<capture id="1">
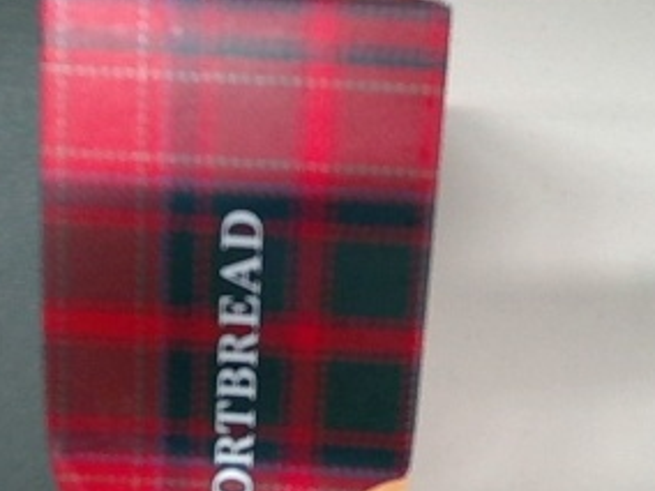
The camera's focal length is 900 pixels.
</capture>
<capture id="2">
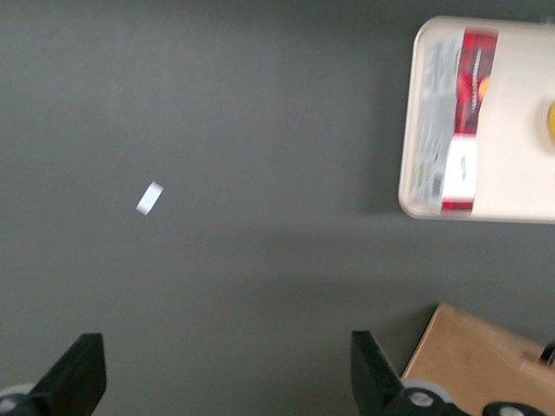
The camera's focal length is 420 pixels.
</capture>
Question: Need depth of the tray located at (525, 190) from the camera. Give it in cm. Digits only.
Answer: 62.3

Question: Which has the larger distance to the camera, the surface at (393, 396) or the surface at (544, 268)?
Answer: surface at (544, 268)

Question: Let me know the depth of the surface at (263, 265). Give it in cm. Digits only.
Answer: 59.6

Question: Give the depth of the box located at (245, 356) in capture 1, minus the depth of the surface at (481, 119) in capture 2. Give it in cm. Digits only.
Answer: -50.6

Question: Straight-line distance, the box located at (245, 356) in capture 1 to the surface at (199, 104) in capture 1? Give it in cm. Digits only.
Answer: 2.6

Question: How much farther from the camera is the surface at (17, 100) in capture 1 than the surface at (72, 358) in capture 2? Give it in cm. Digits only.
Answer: 9.6

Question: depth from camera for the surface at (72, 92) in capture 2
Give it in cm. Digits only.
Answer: 52.6

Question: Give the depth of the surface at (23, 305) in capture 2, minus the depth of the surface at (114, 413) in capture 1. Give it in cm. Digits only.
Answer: 47.2

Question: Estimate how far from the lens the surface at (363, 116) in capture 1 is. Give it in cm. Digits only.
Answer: 9.1

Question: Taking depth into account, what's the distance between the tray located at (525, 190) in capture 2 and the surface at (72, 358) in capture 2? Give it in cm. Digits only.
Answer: 65.4

